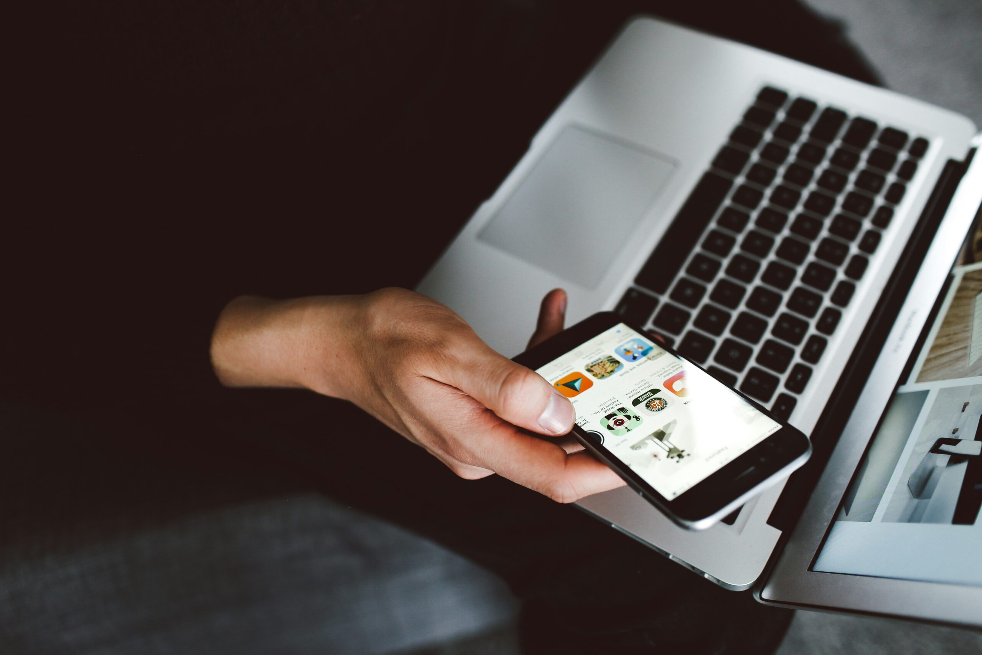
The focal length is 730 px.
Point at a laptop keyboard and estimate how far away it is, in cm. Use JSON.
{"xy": [775, 243], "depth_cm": 46.0}
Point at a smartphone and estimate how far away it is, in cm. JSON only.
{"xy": [665, 421], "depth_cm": 37.1}
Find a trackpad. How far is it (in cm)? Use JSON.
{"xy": [579, 205], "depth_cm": 49.2}
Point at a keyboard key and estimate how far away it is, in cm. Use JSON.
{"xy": [684, 233], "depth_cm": 46.7}
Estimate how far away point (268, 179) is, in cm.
49.4
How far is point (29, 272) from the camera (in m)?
0.419
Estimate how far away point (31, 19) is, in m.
0.393
